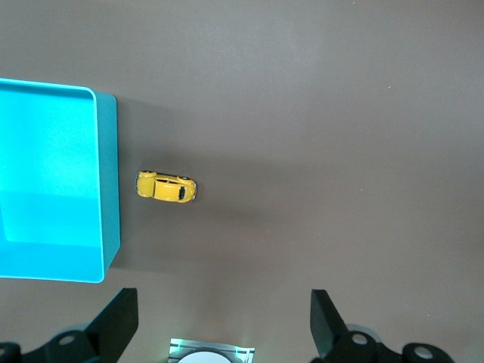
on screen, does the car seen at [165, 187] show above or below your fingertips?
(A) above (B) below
A
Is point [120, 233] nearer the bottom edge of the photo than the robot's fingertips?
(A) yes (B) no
B
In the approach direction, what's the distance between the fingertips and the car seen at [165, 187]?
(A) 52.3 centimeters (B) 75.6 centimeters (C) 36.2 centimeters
C
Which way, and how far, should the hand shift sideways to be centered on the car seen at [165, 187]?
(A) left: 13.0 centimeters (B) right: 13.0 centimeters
A
